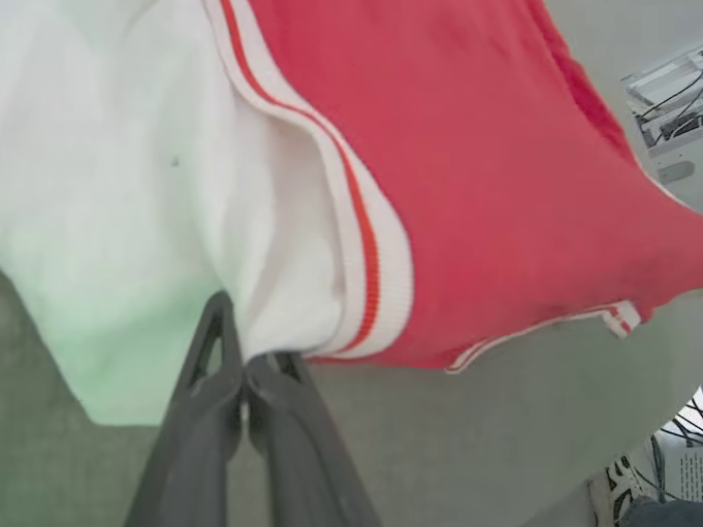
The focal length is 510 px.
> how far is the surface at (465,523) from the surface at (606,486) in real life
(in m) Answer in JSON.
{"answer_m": 0.973}
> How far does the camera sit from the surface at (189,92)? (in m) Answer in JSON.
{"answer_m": 0.122}
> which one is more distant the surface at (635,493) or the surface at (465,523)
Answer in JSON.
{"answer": "surface at (635,493)"}
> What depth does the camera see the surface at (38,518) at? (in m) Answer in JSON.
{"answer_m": 0.109}
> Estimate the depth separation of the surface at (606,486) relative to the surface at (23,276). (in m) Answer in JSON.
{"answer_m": 0.946}
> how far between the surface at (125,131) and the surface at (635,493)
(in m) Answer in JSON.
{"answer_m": 1.156}
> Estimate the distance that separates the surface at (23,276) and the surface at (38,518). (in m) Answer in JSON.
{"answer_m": 0.057}
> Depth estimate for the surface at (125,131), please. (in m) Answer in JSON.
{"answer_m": 0.116}
